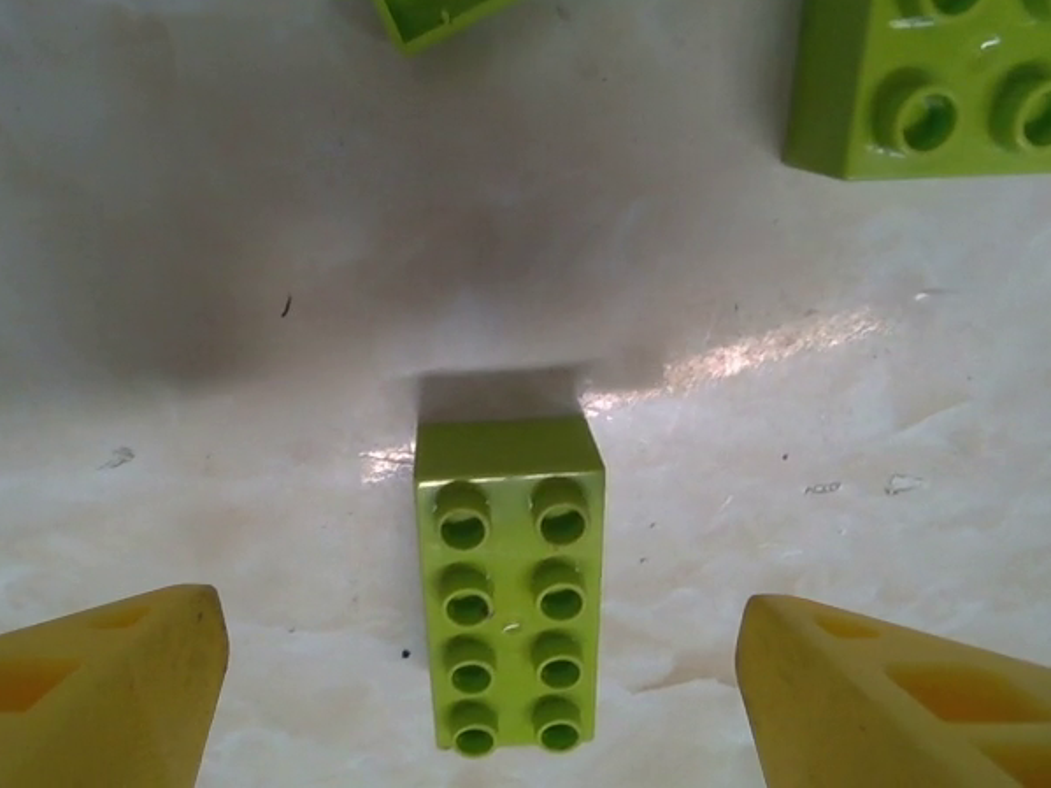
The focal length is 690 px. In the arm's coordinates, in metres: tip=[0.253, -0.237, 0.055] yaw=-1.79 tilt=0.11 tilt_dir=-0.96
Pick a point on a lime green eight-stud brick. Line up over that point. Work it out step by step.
Lime green eight-stud brick: at (509, 587)
Where the gripper would land: (474, 537)
Gap right in the image ≈ 0.007 m
Gap up in the image ≈ -0.013 m
Image right, in the arm's axes = (cos(yaw), sin(yaw)) = (cos(-1.79), sin(-1.79)) = (-0.217, -0.976)
Image up, in the arm's axes = (-sin(yaw), cos(yaw)) = (0.976, -0.217)
Move = gap right × image right + gap up × image up = 0.007 × (-0.217, -0.976) + (-0.013) × (0.976, -0.217) = (-0.014, -0.004) m
New position = tip + move = (0.253, -0.237) + (-0.014, -0.004) = (0.239, -0.241) m
Length of the move = √((-0.014)² + (-0.004)²) = 0.015 m
Lined up before the move (within 0.02 m)? 0.015 < 0.02, so yes
